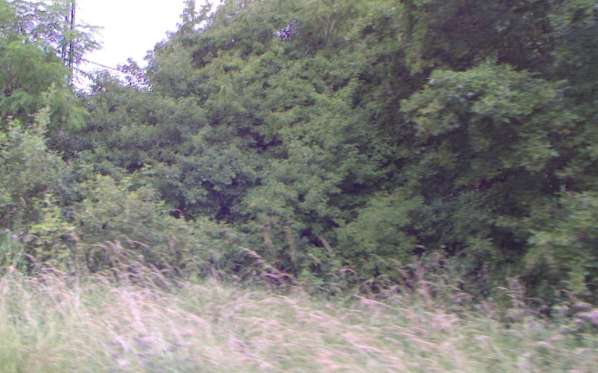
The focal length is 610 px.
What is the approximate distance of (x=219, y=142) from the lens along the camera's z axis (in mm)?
11461

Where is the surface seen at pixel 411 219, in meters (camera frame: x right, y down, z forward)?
(1.64, 0.51, 9.60)

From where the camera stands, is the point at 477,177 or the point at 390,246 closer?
the point at 477,177

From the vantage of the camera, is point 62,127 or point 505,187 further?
point 62,127

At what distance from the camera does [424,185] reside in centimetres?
1073

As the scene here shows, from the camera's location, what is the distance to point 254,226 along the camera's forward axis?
9.84 meters

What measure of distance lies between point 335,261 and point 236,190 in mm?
2583

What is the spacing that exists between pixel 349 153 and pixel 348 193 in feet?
2.34

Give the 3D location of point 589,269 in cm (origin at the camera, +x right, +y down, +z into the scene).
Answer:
(319, 93, 746)

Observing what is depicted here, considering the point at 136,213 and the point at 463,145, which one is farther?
the point at 463,145

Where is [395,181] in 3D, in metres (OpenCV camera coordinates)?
(1.62, -0.06, 11.20)

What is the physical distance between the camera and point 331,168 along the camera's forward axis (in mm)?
10772

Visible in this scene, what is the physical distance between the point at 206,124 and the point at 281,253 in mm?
3243

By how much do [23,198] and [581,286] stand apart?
7218mm

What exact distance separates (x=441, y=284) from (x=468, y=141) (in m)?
1.98

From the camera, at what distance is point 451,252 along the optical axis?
10.8m

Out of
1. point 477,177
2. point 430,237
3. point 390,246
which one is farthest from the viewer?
point 430,237

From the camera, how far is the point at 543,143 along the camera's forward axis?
8222mm

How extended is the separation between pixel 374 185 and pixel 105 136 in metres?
5.11

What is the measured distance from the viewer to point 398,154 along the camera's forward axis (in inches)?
436

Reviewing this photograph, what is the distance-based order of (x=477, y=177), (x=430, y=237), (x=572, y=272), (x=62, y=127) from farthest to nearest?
(x=62, y=127), (x=430, y=237), (x=477, y=177), (x=572, y=272)

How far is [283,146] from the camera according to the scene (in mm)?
11626

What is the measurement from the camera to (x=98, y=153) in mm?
10345
